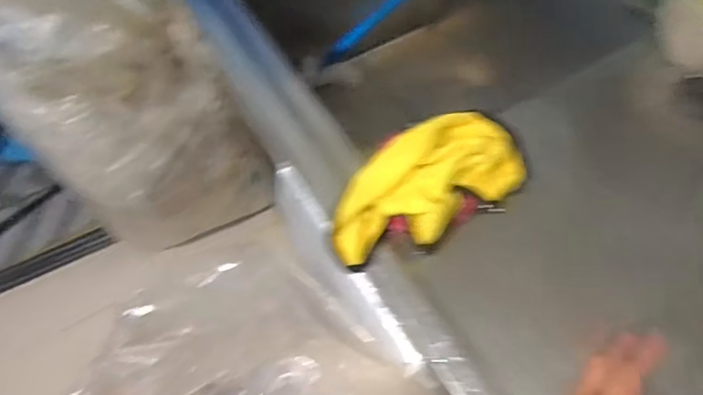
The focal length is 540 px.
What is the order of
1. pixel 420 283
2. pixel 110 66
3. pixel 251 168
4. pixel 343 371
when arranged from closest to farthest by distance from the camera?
pixel 420 283 → pixel 343 371 → pixel 110 66 → pixel 251 168

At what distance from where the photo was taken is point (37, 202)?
5.161 ft

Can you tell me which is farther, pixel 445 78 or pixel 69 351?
pixel 69 351

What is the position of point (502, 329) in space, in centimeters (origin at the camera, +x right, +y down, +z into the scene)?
(15.9, 13.7, 54.4)

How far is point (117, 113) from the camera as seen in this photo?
102.9cm

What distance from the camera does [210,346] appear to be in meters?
0.751

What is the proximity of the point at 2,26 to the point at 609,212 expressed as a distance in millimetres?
896

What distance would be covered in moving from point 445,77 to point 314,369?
66.1cm

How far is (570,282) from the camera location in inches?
20.93

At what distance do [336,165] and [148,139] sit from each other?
58.5 centimetres

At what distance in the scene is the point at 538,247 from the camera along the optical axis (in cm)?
54.7

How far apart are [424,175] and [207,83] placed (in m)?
0.734

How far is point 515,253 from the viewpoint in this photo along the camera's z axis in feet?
1.811

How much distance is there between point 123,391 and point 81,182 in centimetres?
51.4

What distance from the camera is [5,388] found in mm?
1352

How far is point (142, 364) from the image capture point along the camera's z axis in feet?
2.295

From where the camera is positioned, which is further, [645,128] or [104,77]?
[104,77]

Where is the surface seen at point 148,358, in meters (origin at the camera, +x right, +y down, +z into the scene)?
(-0.243, 0.198, 0.703)

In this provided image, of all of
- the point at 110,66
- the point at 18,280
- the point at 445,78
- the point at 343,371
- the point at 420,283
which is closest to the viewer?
the point at 420,283

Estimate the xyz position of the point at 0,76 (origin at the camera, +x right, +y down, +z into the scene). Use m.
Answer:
(-0.541, -0.191, 0.924)

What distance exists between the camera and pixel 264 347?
0.776m

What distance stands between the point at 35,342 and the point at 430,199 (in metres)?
1.259

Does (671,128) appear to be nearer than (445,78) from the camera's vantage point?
Yes
